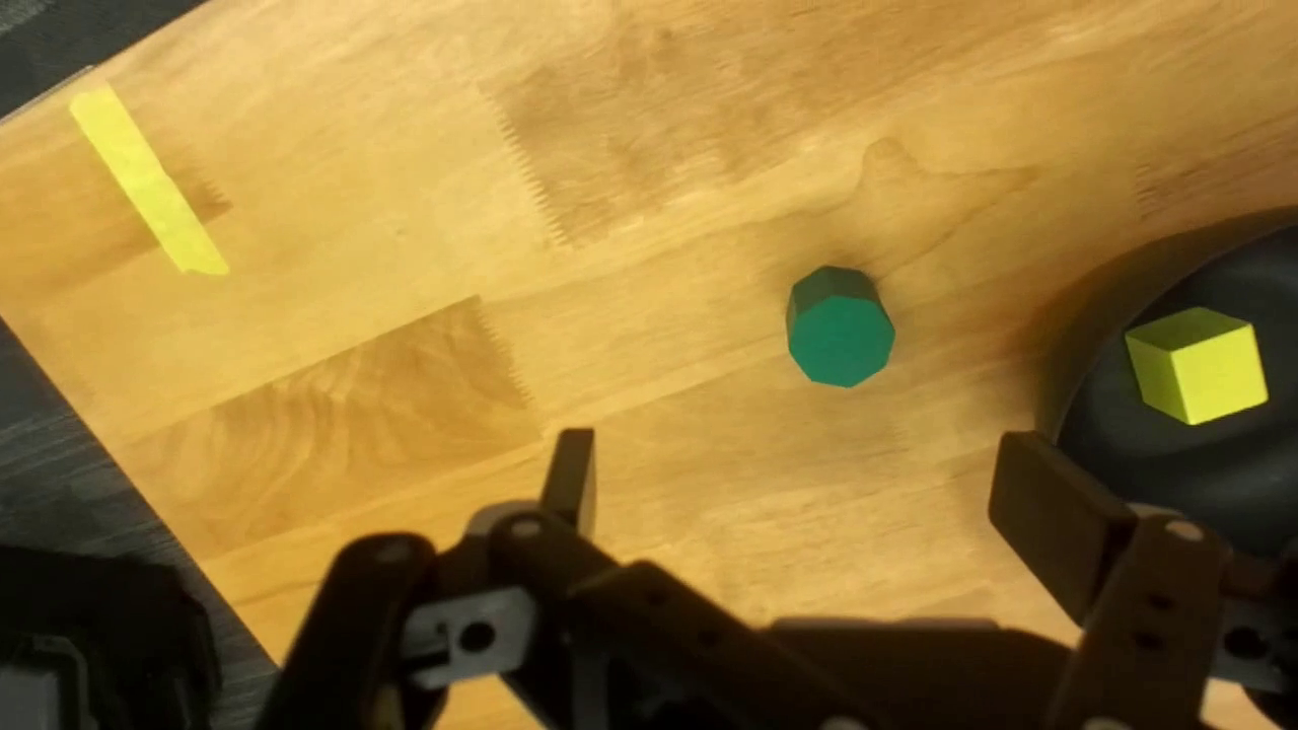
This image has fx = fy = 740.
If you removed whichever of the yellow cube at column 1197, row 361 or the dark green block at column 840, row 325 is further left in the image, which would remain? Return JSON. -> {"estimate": "the yellow cube"}
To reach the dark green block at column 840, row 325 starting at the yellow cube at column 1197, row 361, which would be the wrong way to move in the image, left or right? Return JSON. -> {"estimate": "right"}
